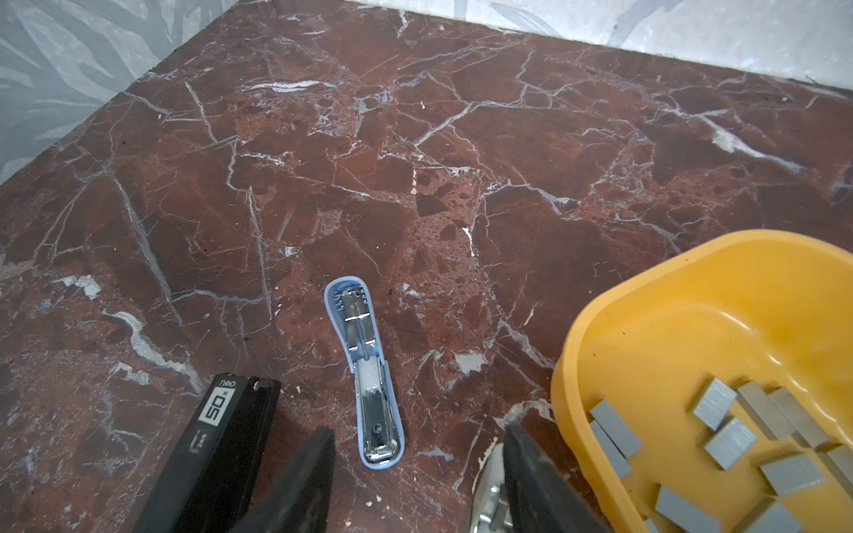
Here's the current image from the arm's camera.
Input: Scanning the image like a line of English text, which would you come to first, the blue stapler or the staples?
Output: the blue stapler
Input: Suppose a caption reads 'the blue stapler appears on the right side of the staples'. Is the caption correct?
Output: no
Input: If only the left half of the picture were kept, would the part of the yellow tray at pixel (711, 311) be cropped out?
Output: yes
